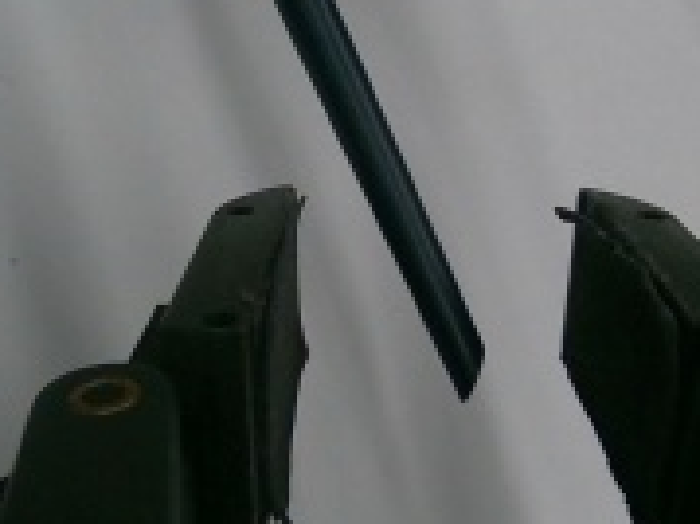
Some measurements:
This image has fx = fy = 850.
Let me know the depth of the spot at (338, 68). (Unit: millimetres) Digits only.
104

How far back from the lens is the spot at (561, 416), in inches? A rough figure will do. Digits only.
7

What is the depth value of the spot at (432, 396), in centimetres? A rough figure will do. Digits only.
15

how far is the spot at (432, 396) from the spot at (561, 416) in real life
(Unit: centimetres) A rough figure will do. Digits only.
3

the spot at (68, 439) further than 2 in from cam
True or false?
true

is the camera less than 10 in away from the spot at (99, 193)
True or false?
true

